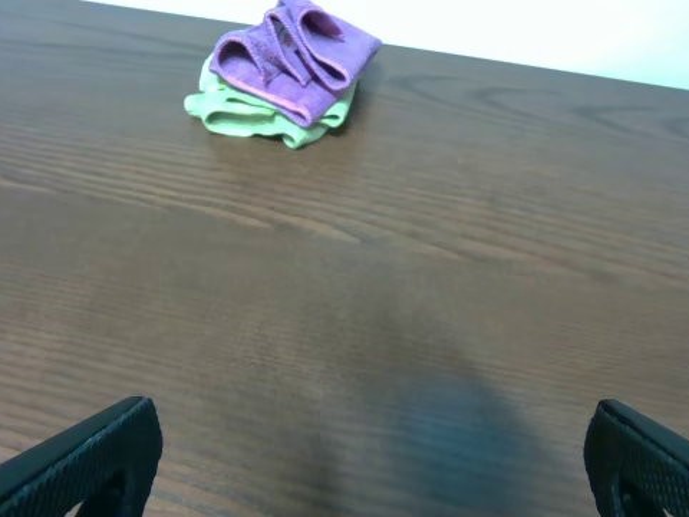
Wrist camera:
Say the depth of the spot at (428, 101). 18.3 in
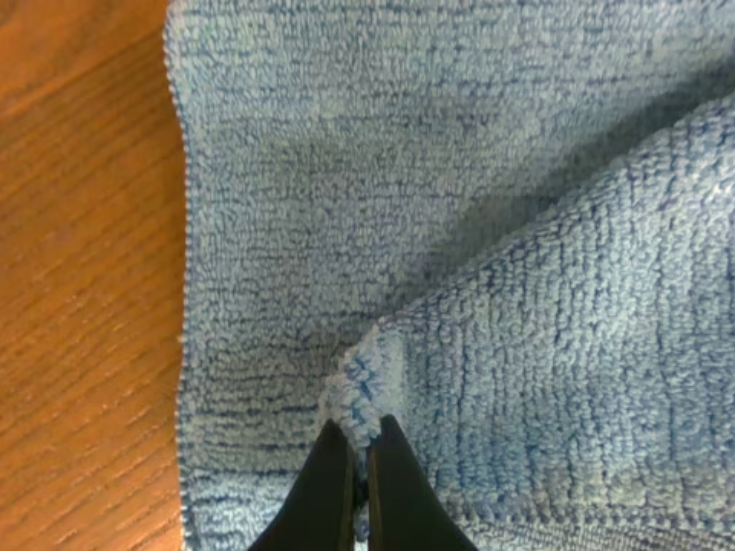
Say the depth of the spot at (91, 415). 4.7 in
